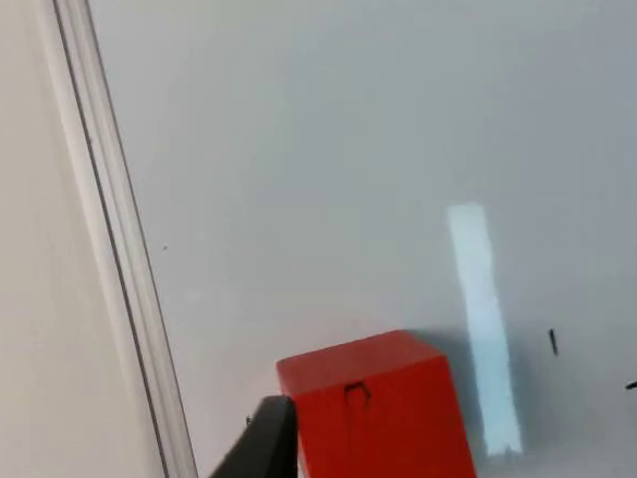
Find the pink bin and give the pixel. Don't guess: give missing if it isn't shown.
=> missing
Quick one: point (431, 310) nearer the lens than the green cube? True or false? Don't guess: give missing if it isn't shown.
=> missing
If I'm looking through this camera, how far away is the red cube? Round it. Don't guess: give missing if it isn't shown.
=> ~20 cm
